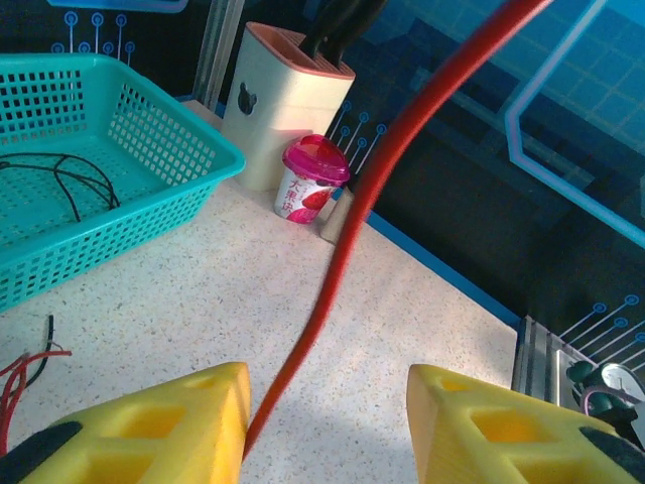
| distance, fingertips to the pink-lidded cup | 45 cm. |
